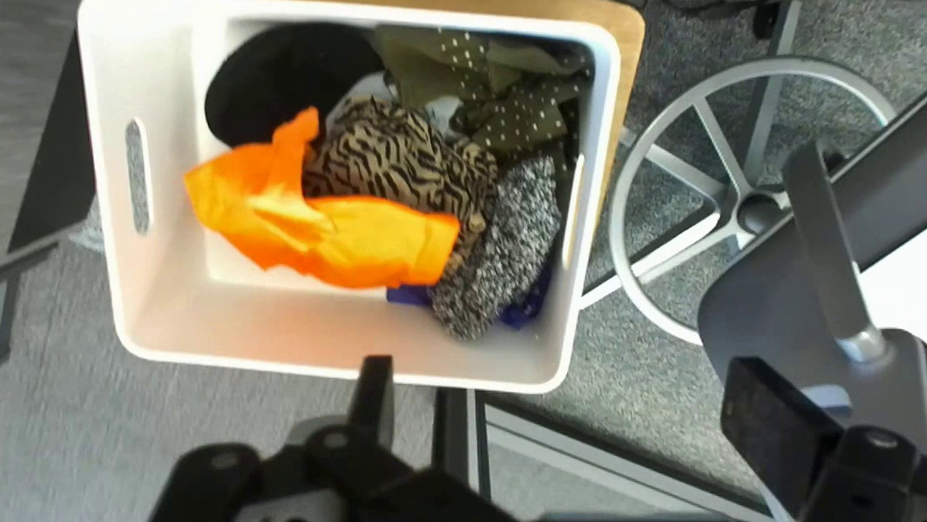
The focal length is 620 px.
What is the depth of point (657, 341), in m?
1.453
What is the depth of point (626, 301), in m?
1.419
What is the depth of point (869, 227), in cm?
53.3
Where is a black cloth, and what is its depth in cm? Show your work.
Location: (297, 65)
Edges: (205, 113), (367, 40)
Size in the image = sqrt((367 - 205)**2 + (113 - 40)**2) = 178 px
True size ~ 16.1 cm
Distance = focal length * true size / size in the image = 620 * 16.1 / 178 = 56.1 cm
